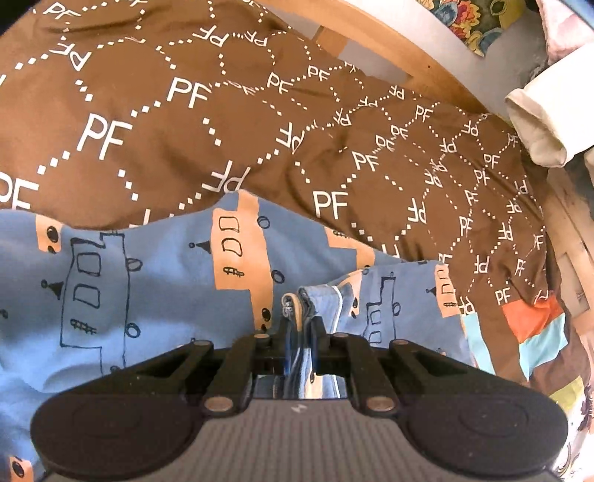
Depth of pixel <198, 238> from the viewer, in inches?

Its depth is about 6.2 inches.

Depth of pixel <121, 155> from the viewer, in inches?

Its depth is about 5.2 inches.

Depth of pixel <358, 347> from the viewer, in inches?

Its depth is about 3.5 inches.

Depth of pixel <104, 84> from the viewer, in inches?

Its depth is about 4.5 inches.

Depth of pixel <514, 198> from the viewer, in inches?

Its depth is about 13.9 inches.

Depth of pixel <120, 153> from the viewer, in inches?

Its depth is about 5.2 inches.

